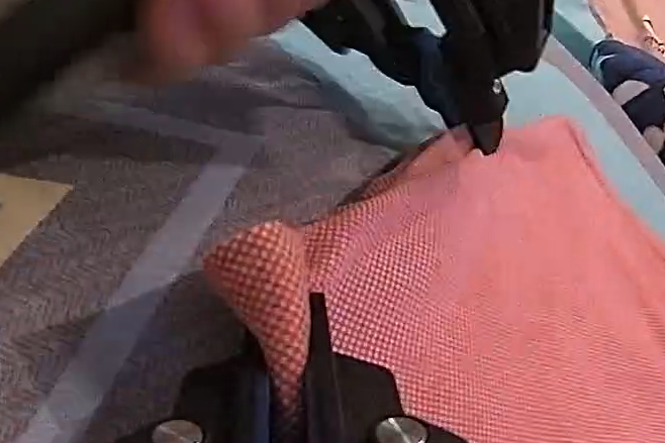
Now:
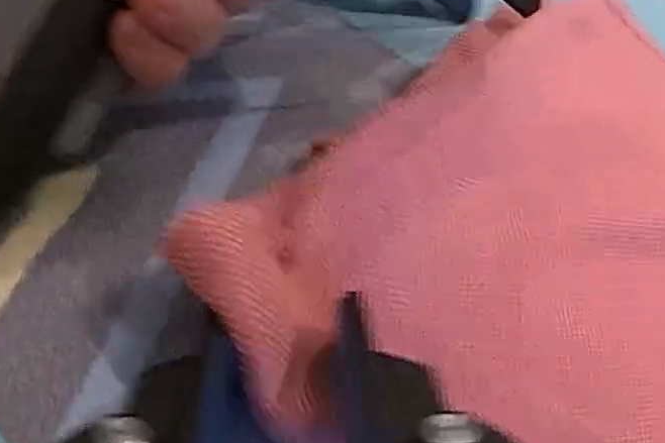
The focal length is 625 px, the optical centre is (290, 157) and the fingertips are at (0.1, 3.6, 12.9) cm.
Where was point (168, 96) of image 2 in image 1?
[143, 124]
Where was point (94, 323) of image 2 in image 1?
[49, 352]
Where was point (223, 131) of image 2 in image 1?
[196, 177]
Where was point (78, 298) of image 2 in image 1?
[34, 320]
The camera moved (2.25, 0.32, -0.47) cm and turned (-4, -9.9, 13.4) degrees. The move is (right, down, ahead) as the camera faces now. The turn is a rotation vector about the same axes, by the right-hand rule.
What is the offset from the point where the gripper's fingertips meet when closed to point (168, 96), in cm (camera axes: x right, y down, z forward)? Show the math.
Match in image 1: (143, 124)
Lens distortion: small
With the camera's turn undone = (143, 124) rotated by (4, 9.9, -13.4) degrees = (244, 104)
Disparity in x = 244 - 168 = 76 px
Pixels from centre = 244 - 290 = -46 px
Depth = (focal length * move right - pixels from centre * move ahead) / disparity = (625 * 2.25 - (-46) * (-0.47)) / 76 = (1406.25 - 21.62) / 76 = 1384.63 / 76 = 18.2 cm
Right of the camera = (x - centre x) * depth / focal length = (168 - 290) * 18.2 / 625 = -3.6 cm
Down from the camera = (y - centre y) * depth / focal length = (96 - 157) * 18.2 / 625 = -1.8 cm
From the fingertips = (right, down, depth) - fingertips = (-3.6, -1.8, 18.2) - (0.1, 3.6, 12.9) = (-3.7, -5.4, 5.3) cm
Between the fingers? no
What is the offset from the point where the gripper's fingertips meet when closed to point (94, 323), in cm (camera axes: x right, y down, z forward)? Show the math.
Match in image 1: (49, 352)
Lens distortion: significant, but it mostly cancels in the depth
With the camera's turn undone = (49, 352) rotated by (4, 9.9, -13.4) degrees = (212, 333)
Disparity in x = 212 - 94 = 118 px
Pixels from centre = 212 - 290 = -78 px
Depth = (focal length * move right - pixels from centre * move ahead) / disparity = (625 * 2.25 - (-78) * (-0.47)) / 118 = (1406.25 - 36.66) / 118 = 1369.59 / 118 = 11.6 cm
Right of the camera ~ -3.9 cm
Down from the camera ~ 3.3 cm
From the fingertips = (right, down, depth) - fingertips = (-3.9, 3.3, 11.6) - (0.1, 3.6, 12.9) = (-4.0, -0.3, -1.3) cm
Between the fingers? maybe
